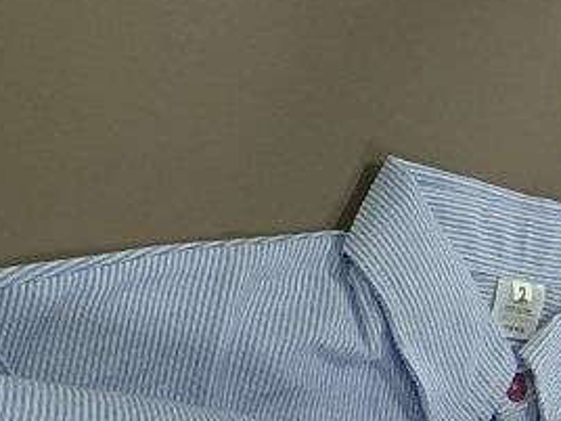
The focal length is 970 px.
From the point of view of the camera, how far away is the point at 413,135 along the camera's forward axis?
0.40 m

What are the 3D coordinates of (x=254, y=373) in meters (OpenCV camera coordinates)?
(-0.010, 0.059, 0.360)

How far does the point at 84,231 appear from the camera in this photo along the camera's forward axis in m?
0.33

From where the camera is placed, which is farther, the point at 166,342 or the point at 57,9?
the point at 166,342

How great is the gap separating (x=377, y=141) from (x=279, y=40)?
2.33 inches

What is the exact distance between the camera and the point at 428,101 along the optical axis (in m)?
0.41

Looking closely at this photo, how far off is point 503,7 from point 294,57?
0.11 m

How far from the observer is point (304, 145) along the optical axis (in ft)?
1.22

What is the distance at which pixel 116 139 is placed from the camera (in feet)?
1.08

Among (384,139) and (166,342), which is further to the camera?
(384,139)

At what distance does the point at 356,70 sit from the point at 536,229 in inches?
4.32

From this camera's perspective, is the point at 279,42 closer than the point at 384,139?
Yes

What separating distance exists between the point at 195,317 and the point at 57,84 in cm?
9.5

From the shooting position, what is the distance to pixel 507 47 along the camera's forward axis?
0.43 metres

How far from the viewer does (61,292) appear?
1.033ft

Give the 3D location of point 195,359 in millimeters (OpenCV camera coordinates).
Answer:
(-30, 52, 347)

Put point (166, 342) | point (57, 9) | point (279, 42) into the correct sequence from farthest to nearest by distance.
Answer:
point (279, 42), point (166, 342), point (57, 9)

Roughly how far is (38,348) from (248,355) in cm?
8.0

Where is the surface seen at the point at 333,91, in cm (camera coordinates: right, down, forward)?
(2.1, -4.6, 38.0)

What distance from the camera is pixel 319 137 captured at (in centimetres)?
37.6

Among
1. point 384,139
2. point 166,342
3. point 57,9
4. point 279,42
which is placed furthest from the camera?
point 384,139

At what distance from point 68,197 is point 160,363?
2.64 inches

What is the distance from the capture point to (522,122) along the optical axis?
1.428ft
